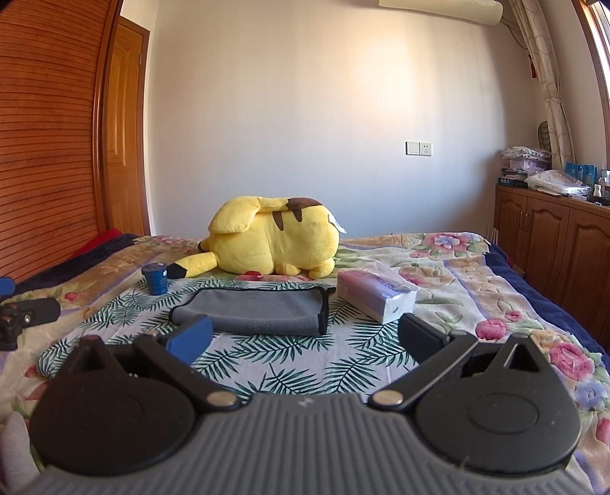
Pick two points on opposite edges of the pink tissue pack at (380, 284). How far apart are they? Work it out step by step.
Physical span ≈ 10.4 cm
Edges: (362, 312), (391, 269)
Span in pixels = √((391 - 362)² + (312 - 269)²) = 52 px
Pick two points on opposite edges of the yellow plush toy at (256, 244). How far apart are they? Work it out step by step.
Physical span ≈ 21.8 cm
Edges: (256, 196), (256, 271)
Span in pixels = 271 - 196 = 75 px
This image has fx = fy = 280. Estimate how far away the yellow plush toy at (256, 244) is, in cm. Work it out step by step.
Depth = focal length · physical span / span in pixels = 280 · 21.8 / 75 = 81.4 cm
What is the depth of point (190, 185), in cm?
186.6
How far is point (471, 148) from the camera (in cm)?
154.9
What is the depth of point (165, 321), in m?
0.501
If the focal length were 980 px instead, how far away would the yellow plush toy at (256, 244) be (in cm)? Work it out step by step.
Depth = focal length · physical span / span in pixels = 980 · 21.8 / 75 = 284.9 cm
